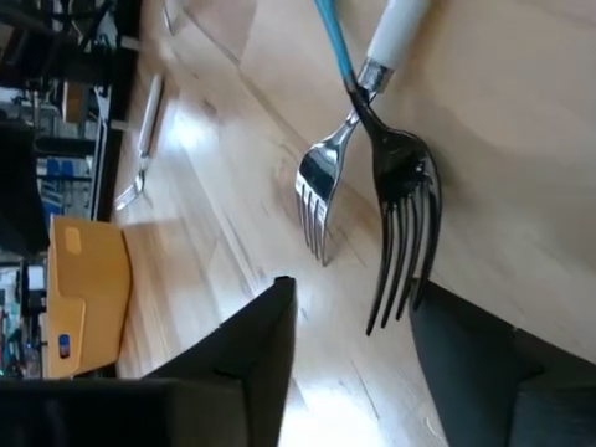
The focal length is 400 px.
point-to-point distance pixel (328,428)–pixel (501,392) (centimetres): 11.5
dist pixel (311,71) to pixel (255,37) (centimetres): 6.3
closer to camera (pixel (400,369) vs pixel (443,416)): pixel (443,416)
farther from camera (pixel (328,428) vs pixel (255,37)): pixel (255,37)
